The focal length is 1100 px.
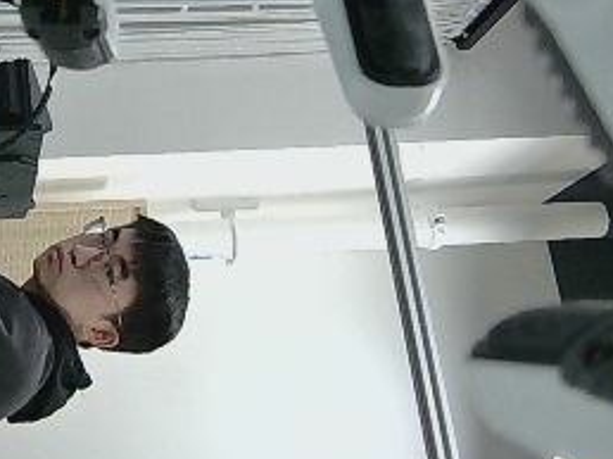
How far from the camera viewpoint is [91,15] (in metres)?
0.218

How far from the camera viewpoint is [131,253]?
5.608 feet

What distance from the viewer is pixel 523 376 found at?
14.0cm

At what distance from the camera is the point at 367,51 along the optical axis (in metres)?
0.218

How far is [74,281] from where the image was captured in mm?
1695

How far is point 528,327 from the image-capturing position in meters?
0.143

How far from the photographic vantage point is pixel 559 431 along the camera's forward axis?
0.456ft
